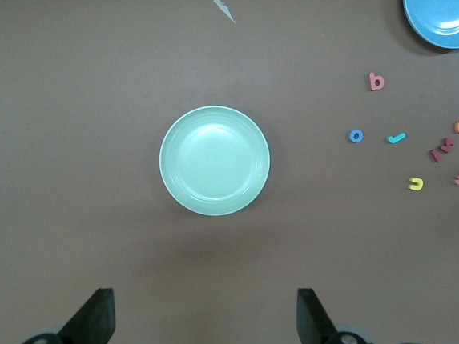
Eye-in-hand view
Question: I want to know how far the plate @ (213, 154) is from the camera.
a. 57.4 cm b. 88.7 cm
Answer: a

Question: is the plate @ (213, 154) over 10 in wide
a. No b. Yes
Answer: a

